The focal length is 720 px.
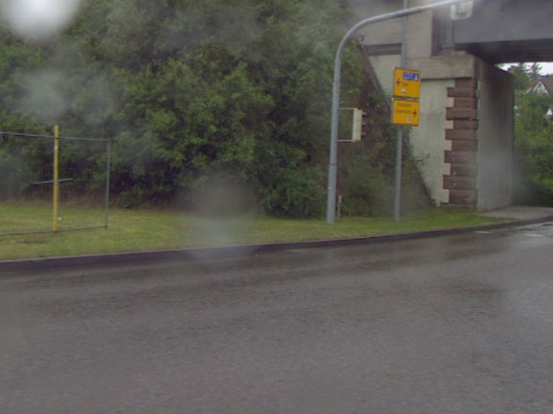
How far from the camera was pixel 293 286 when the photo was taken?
10.2 metres

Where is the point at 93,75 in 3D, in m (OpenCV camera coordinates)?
(-5.93, -4.14, 22.91)

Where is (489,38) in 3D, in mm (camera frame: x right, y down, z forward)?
(8269, -6490, 30915)

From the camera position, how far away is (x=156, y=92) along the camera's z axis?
2126 centimetres

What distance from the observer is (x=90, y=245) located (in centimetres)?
1200

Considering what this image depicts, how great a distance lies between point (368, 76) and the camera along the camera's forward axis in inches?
1255

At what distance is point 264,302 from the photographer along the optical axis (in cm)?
892

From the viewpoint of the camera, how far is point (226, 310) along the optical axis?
8.19 metres

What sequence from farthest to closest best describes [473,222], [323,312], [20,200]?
1. [473,222]
2. [20,200]
3. [323,312]

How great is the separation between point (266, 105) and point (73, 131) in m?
6.12

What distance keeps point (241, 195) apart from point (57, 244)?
1064 centimetres

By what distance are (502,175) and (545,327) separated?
30083 millimetres

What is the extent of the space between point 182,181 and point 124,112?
2.70 meters

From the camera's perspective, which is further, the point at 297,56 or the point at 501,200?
the point at 501,200

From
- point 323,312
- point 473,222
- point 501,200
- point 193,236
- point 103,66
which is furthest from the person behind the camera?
point 501,200

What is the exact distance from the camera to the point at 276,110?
78.1 feet

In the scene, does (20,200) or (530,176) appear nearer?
(20,200)

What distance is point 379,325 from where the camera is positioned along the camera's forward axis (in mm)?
7918

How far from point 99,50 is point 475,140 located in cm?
1625

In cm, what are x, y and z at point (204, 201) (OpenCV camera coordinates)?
(-216, -16, 2118)

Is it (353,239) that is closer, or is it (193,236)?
(193,236)

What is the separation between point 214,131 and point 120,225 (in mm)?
5974

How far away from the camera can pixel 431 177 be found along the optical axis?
102ft
